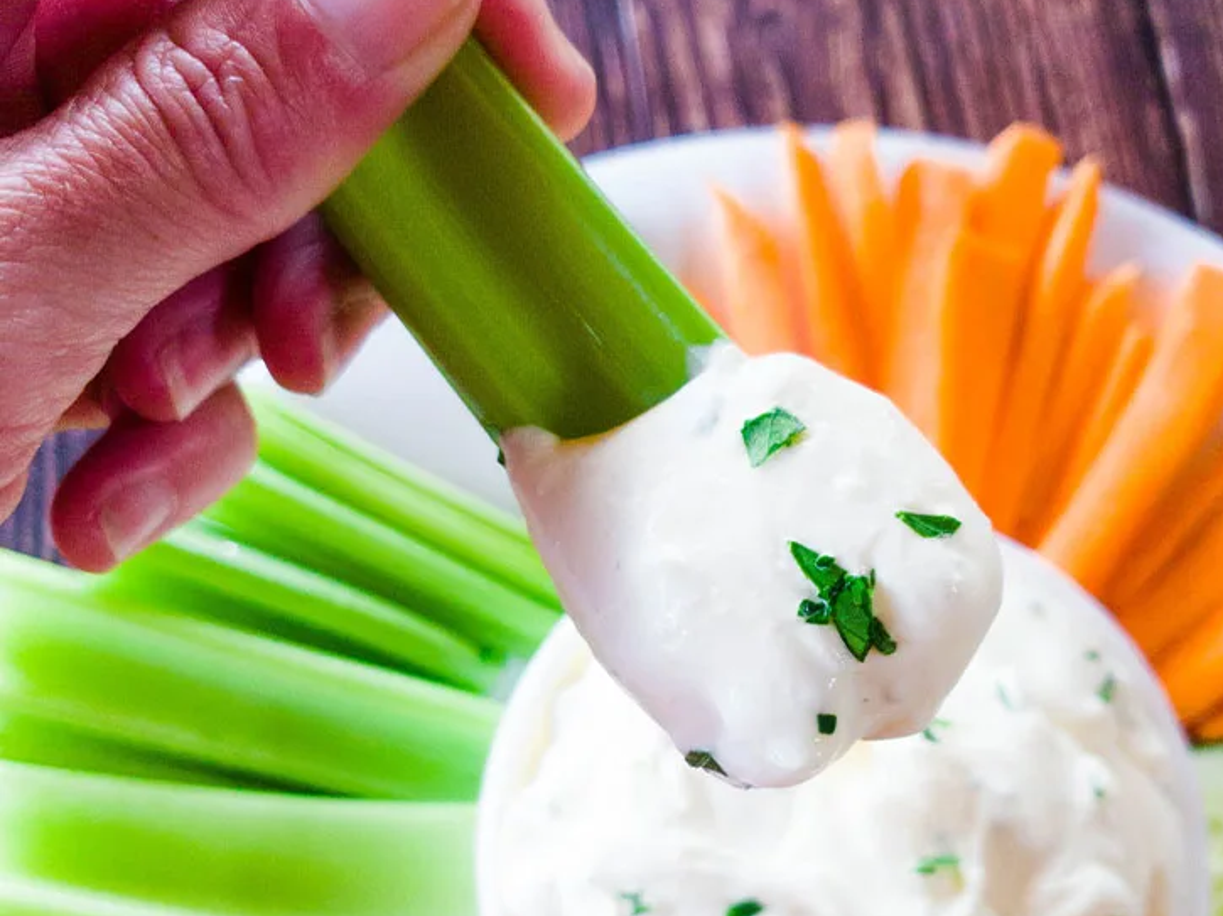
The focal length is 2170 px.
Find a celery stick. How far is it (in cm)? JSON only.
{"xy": [515, 262], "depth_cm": 24.8}
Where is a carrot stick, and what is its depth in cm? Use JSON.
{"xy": [1041, 348], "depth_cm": 34.6}
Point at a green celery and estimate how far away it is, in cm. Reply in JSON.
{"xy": [290, 606], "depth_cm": 33.3}
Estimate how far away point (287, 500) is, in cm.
33.5
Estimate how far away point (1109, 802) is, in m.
0.296
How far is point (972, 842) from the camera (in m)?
0.286
